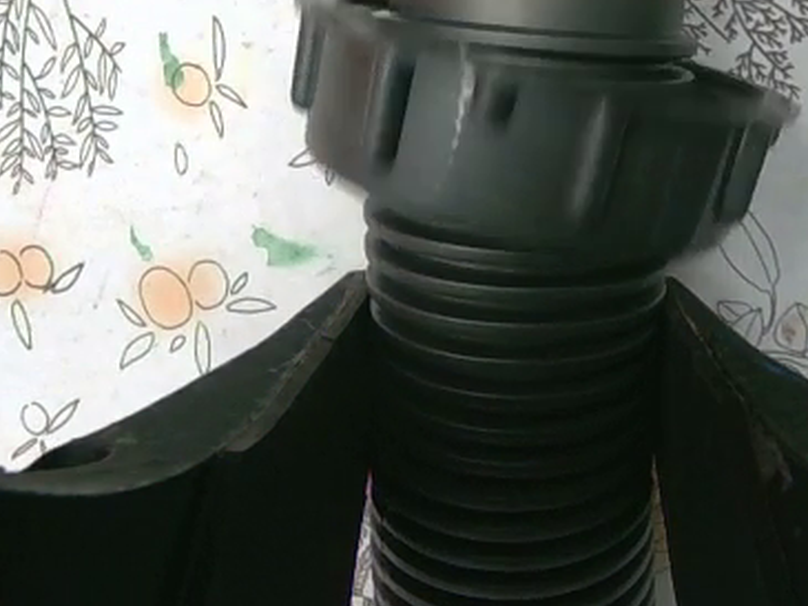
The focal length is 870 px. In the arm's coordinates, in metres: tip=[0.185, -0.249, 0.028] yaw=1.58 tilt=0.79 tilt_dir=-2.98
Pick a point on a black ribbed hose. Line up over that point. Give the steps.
Black ribbed hose: at (512, 463)
Going straight down, the gripper lands at: (514, 294)
Gap right in the image ≈ 0.006 m
Gap up in the image ≈ -0.015 m
Image right, in the arm's axes = (cos(yaw), sin(yaw)) = (cos(1.58), sin(1.58)) = (-0.009, 1.000)
Image up, in the arm's axes = (-sin(yaw), cos(yaw)) = (-1.000, -0.009)
Move = gap right × image right + gap up × image up = 0.006 × (-0.009, 1.000) + (-0.015) × (-1.000, -0.009) = (0.015, 0.006) m
New position = tip + move = (0.185, -0.249) + (0.015, 0.006) = (0.200, -0.243) m
Length of the move = √(0.015² + 0.006²) = 0.016 m
Lined up before the move (within 0.02 m)? 0.016 < 0.02, so yes
